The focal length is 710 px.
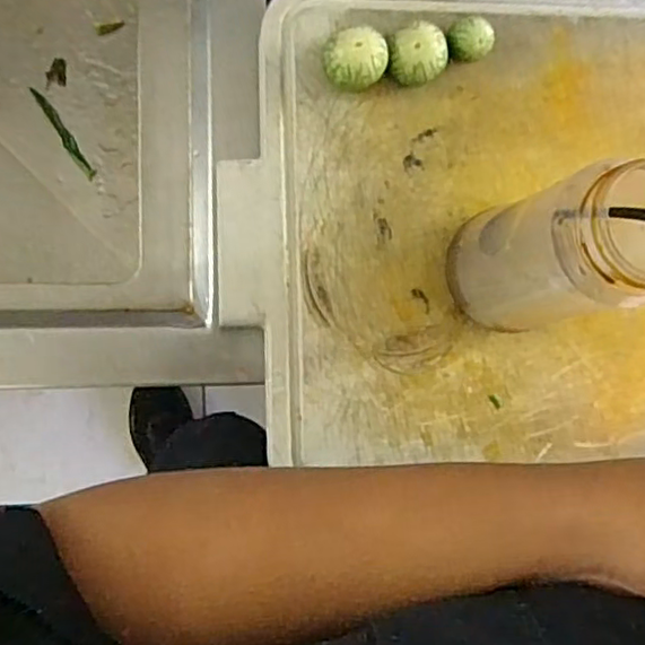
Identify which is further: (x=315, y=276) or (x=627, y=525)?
(x=315, y=276)

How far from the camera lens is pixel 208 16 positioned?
0.476m

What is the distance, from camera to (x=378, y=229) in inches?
18.03

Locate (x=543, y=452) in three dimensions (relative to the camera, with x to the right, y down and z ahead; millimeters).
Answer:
(142, 83, 465)

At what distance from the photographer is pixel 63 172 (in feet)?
2.439

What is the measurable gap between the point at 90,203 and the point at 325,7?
39.4cm

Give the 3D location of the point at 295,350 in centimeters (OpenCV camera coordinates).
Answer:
(-1.7, 1.8, 44.8)

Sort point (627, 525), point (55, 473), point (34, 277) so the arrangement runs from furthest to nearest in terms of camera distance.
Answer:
point (55, 473), point (34, 277), point (627, 525)

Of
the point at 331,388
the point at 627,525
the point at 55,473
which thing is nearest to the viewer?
the point at 627,525

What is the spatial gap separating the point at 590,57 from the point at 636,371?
0.214 m

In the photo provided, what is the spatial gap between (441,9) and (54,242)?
475 mm

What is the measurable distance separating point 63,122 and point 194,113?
342 mm

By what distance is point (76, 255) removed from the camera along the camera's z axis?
74.9 cm

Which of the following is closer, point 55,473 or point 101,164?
point 101,164

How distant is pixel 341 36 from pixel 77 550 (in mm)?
323

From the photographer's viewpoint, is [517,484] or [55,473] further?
[55,473]

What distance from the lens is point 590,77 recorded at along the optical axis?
485 mm

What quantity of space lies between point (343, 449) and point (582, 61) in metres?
0.306

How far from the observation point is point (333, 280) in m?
0.454

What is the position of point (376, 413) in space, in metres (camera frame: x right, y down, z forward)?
(0.034, 0.057, 0.452)

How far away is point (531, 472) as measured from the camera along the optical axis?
0.894 feet

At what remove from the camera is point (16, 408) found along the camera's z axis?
3.942ft

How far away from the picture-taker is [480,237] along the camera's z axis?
1.348 ft
